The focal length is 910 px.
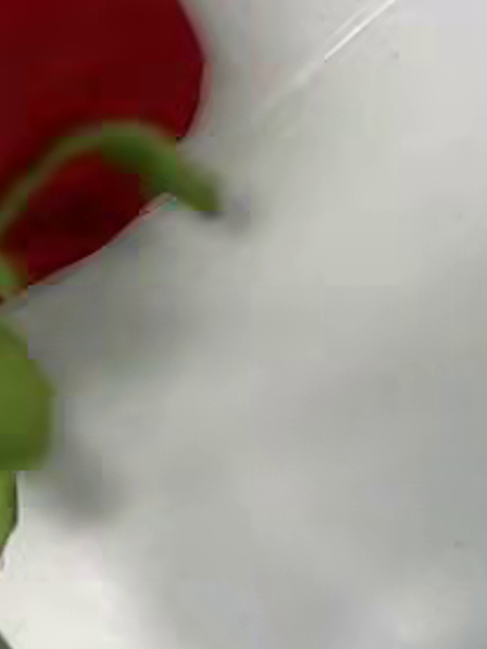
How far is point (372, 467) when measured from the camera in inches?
4.40

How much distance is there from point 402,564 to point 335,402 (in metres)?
0.023

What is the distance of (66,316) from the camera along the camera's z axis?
0.361ft

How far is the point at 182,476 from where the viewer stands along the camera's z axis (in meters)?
0.114

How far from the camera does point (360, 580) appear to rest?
0.380 ft

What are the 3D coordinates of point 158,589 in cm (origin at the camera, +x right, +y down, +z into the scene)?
(-1.1, 3.5, 11.8)

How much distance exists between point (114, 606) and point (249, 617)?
1.8 centimetres

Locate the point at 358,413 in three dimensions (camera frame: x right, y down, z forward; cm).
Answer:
(1.4, 1.1, 11.0)

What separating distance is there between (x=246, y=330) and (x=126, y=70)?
33 mm

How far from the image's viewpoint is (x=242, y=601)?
0.118 metres

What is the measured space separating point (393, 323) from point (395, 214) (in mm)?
13

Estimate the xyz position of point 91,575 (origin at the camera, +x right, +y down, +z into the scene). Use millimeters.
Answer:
(-20, 34, 119)

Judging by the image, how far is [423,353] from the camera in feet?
0.354

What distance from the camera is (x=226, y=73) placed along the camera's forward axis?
10.1 cm

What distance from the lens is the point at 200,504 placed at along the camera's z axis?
0.114 metres

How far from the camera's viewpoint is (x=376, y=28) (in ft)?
0.326

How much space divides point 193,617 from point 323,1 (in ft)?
0.255
